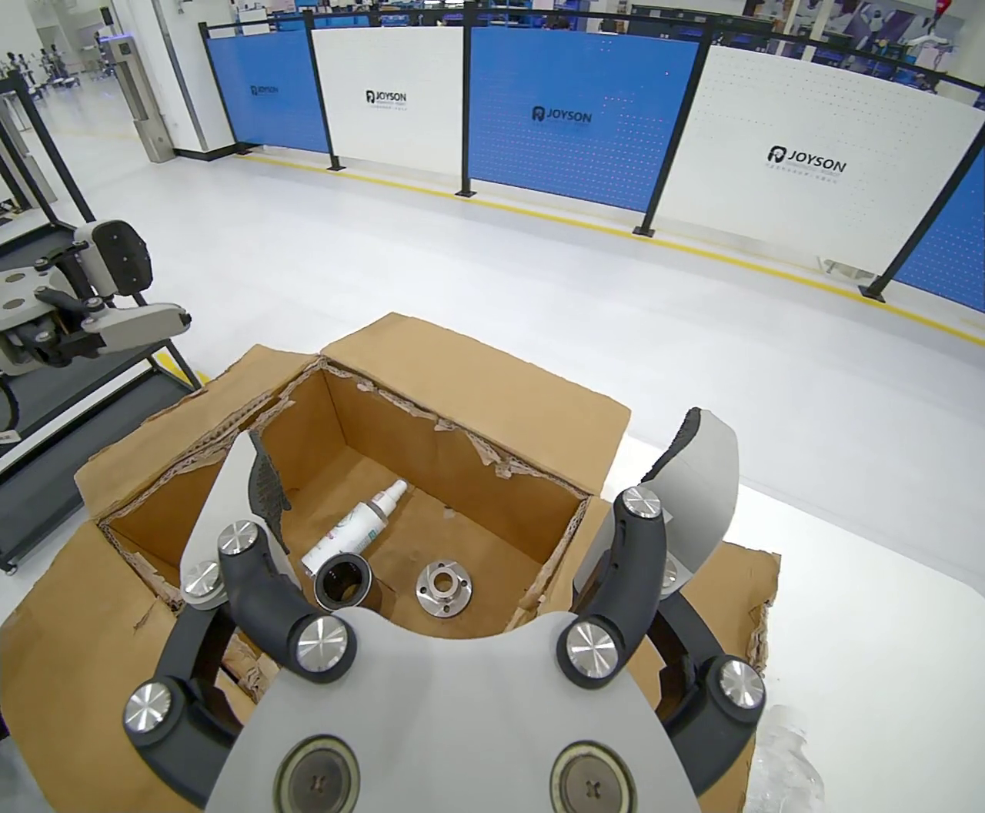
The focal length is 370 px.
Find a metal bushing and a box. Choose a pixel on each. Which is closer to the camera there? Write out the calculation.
Metal bushing: at (442, 583), depth ~ 38.4 cm
Box: at (504, 453), depth ~ 31.3 cm
Compare the depths: 31.3 < 38.4
Closer: box
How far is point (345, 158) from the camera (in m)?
3.35
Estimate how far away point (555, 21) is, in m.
2.05
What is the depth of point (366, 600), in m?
0.32
